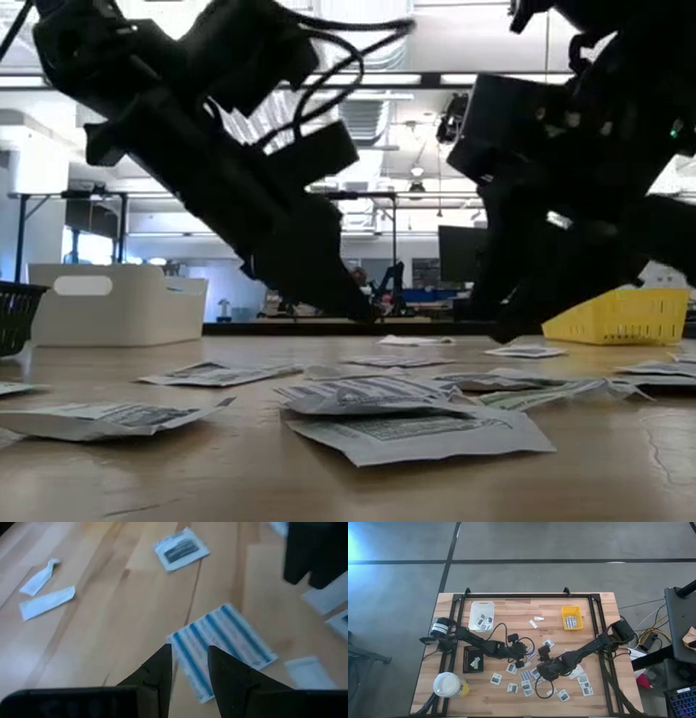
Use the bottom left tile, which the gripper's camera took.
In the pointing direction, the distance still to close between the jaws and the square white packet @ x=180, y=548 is 4.7 inches.
